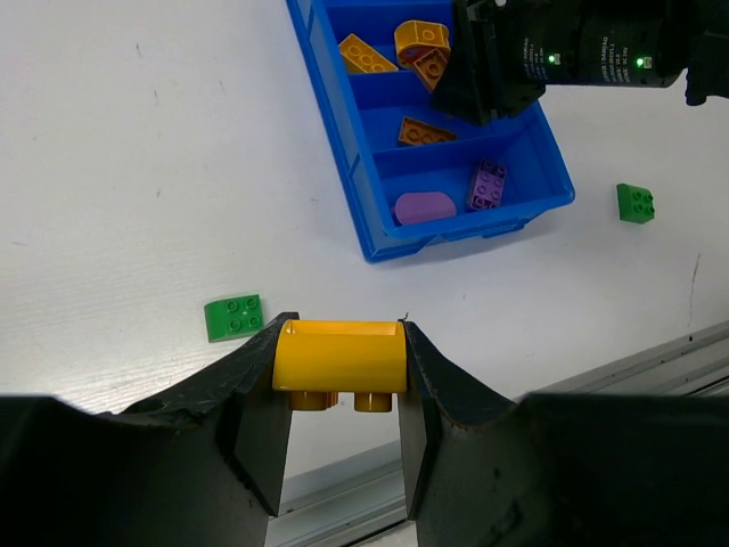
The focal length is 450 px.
**Relative to the surface at (516, 74), how far back does the surface at (237, 150) sit in inches?**
3.9

**I need to know which of the surface at (720, 267) and the surface at (533, 343) is farther from the camera.**
surface at (720, 267)

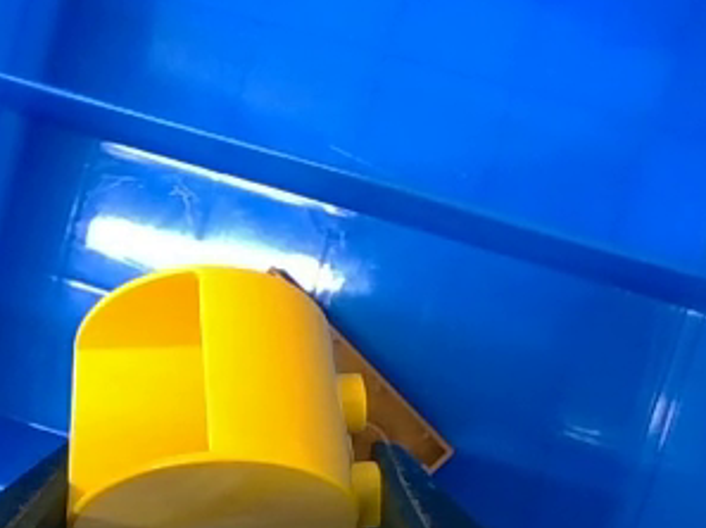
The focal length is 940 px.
**Relative to the surface at (562, 250), how far back does the surface at (612, 93) sit in inches?**
1.6

**I need to know which of the surface at (429, 348) and the surface at (336, 514) is farther from the camera.**
surface at (429, 348)

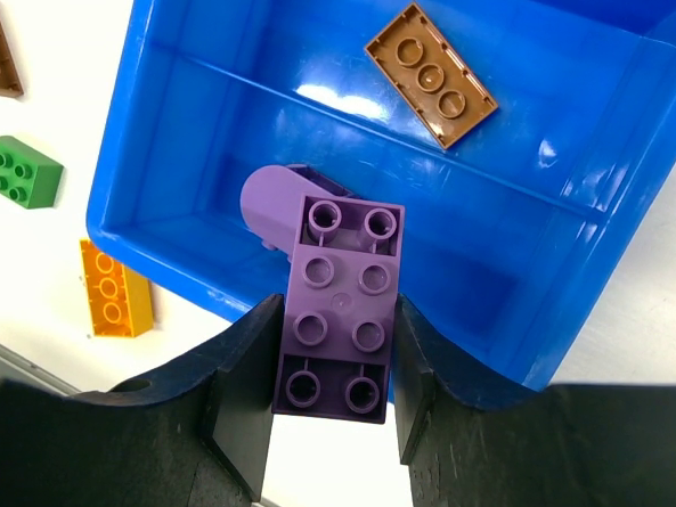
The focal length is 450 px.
**Relative to the surface at (184, 360), how far back does the surface at (30, 18) sit in inches?**
7.6

**I need to know which of the surface at (611, 334) and the surface at (96, 274) is farther from the camera.**
surface at (96, 274)

